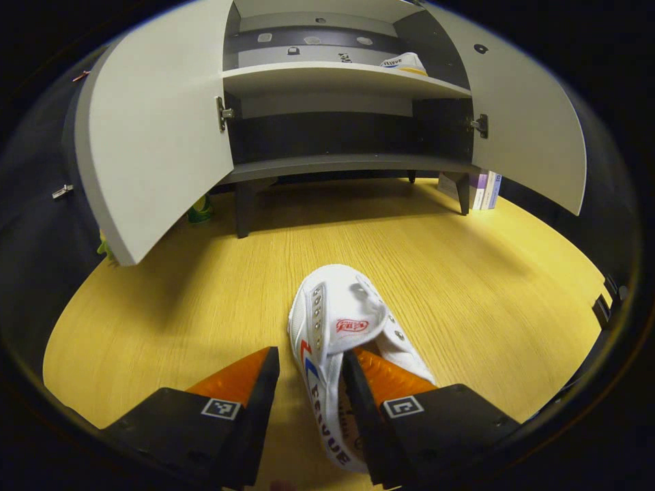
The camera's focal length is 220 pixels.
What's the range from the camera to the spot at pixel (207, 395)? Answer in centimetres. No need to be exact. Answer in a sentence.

Looking through the camera, the spot at pixel (207, 395) is about 7 cm away.

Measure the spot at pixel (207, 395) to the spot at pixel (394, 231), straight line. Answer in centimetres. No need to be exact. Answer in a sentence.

The segment joining the spot at pixel (207, 395) and the spot at pixel (394, 231) has a length of 37 cm.

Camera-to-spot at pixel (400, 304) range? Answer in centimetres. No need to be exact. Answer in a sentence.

The camera sees the spot at pixel (400, 304) at a depth of 24 cm.

